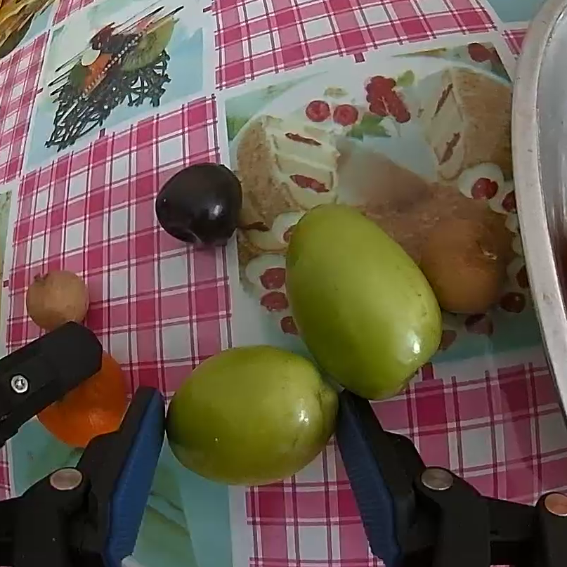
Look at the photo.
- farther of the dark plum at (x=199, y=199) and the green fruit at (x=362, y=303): the dark plum
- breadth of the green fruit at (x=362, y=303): 4.7cm
